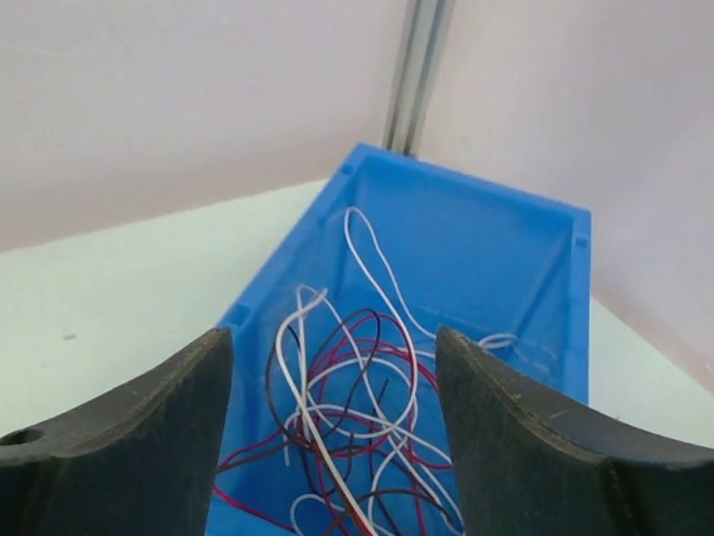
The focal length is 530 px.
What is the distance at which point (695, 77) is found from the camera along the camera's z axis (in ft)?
1.149

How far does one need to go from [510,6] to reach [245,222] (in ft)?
0.948

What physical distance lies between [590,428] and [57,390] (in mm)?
311

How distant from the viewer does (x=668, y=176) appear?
1.245 feet

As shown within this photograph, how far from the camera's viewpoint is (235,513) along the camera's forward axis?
0.700 ft

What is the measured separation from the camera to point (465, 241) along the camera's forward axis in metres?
0.352

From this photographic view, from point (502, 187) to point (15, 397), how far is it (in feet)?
1.037

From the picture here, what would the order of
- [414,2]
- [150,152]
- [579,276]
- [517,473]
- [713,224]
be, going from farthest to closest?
[414,2], [150,152], [713,224], [579,276], [517,473]

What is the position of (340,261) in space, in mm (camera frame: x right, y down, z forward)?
(-12, -4, 362)

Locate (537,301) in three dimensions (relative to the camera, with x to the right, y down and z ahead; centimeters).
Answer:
(11.1, 2.0, 32.8)

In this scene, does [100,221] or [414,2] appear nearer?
[100,221]

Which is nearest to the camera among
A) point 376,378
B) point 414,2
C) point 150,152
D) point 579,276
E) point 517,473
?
point 517,473

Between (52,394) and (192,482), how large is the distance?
0.240 metres

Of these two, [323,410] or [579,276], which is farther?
[323,410]

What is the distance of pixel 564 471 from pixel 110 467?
6.1 cm

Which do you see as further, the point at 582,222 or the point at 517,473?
the point at 582,222

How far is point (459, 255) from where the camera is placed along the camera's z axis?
35.9 centimetres

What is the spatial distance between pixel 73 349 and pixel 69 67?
0.211 m

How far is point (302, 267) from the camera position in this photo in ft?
0.912

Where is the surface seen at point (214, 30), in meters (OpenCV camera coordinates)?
(-0.115, -0.192, 0.425)

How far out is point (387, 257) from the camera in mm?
381

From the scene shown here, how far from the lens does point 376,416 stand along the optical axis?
31.3 cm

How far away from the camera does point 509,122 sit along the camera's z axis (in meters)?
0.485
